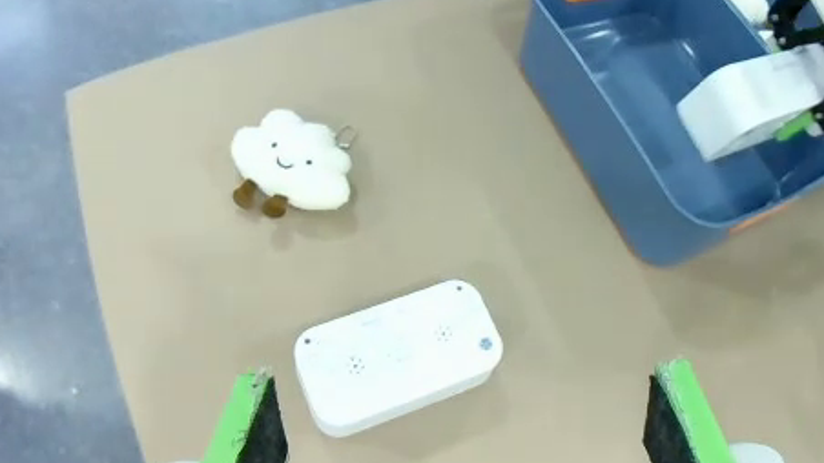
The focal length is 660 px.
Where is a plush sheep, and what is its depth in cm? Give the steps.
Location: (290, 161)
Edges: (236, 164), (349, 160)
Apparent span = √((349 − 236)² + (164 − 160)²) = 113 px
Physical span ≈ 9.0 cm
Depth = focal length × physical span ÷ apparent span = 660 × 9.0 ÷ 113 = 52.6 cm
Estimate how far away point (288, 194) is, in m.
0.495
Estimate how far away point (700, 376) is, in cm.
50.9
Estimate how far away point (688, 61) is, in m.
0.660
